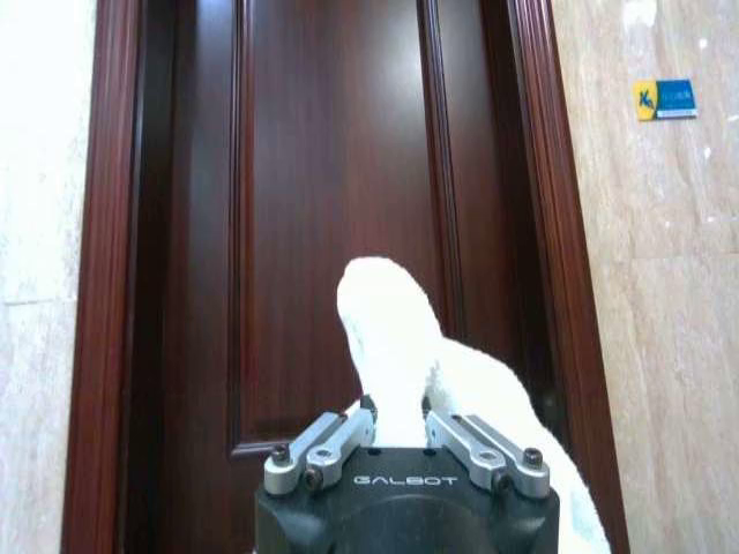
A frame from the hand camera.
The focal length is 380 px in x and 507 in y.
From where the picture was taken, the blue-and-yellow sign at 665,100 is about 73.4 centimetres away.
In this image, the depth of the towel at 416,346 is roughly 23.0 centimetres.
The distance from the camera to point 390,334 comes out to 23.5 centimetres.
The direct distance between the blue-and-yellow sign at 665,100 and the towel at 416,346 works out to 79.7 centimetres.
When point 616,356 and point 233,179 are compared by camera distance, the farther is point 233,179.
The actual distance between point 390,334 and point 94,50 is close to 72.5 centimetres.
